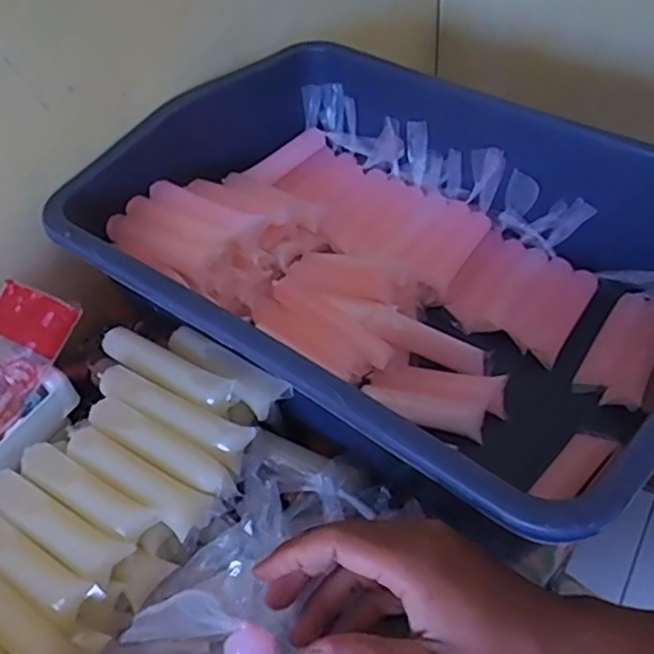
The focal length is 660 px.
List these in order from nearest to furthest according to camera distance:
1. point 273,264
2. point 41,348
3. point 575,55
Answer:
point 41,348 < point 273,264 < point 575,55

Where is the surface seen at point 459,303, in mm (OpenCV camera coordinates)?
(119, -21, 591)

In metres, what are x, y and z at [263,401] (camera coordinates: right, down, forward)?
(-0.045, 0.053, 0.474)

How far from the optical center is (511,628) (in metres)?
0.30

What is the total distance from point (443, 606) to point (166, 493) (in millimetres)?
203

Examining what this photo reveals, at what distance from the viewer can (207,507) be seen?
43.8 cm

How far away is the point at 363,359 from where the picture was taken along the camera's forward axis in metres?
0.55

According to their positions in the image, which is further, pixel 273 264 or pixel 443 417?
pixel 273 264

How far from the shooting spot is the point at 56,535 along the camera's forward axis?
415 mm

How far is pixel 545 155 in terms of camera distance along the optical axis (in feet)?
1.89

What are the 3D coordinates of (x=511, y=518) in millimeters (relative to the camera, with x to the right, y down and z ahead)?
(95, 98, 337)

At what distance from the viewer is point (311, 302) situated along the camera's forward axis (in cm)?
57.3

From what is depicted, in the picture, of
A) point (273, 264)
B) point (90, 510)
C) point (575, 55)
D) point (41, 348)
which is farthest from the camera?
point (575, 55)

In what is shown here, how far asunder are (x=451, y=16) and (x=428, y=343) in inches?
27.32

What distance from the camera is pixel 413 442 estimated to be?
1.202 feet

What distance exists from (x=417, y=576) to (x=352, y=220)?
394mm

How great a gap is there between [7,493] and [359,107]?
1.579 ft

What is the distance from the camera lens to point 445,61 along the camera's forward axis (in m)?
1.12

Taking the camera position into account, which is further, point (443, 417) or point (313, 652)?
point (443, 417)

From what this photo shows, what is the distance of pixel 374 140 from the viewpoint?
0.68 m

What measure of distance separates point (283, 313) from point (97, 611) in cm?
26.5

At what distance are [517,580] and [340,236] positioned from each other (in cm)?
38.3

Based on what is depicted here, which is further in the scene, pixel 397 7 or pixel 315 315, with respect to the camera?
pixel 397 7
